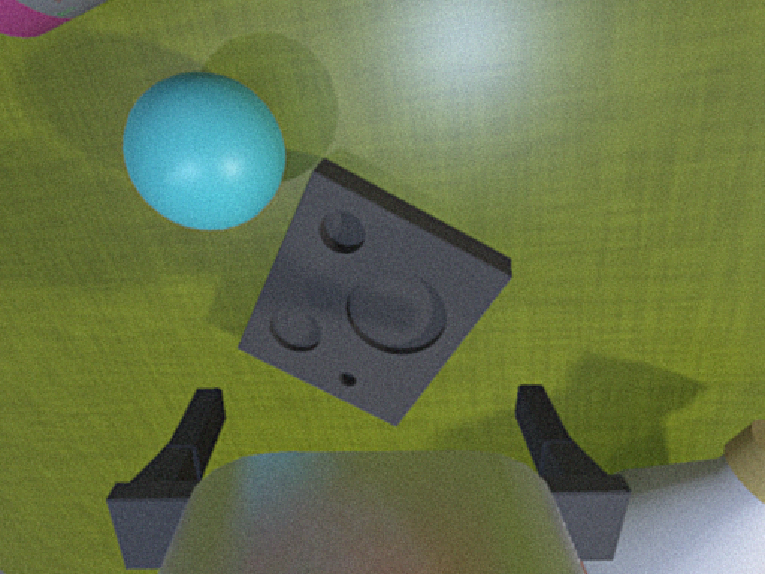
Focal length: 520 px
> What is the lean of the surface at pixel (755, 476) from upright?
roughly 34 deg
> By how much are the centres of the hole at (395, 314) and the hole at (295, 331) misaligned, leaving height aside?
roughly 4.2cm
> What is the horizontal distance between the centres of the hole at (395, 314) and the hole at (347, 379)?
roughly 4.0cm
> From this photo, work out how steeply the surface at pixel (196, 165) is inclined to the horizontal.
roughly 23 deg
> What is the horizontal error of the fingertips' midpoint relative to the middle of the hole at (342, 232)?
roughly 4.3cm
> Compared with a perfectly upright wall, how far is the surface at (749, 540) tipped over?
roughly 63 deg
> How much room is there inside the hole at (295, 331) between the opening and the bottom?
roughly 0.4cm
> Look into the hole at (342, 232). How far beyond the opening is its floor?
roughly 0.7cm
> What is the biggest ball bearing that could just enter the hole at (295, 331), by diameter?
roughly 2.1cm
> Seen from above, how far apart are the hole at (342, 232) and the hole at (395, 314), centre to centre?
roughly 3.7cm
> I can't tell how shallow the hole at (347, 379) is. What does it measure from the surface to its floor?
roughly 0.6cm
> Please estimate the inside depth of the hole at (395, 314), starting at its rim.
roughly 0.4cm
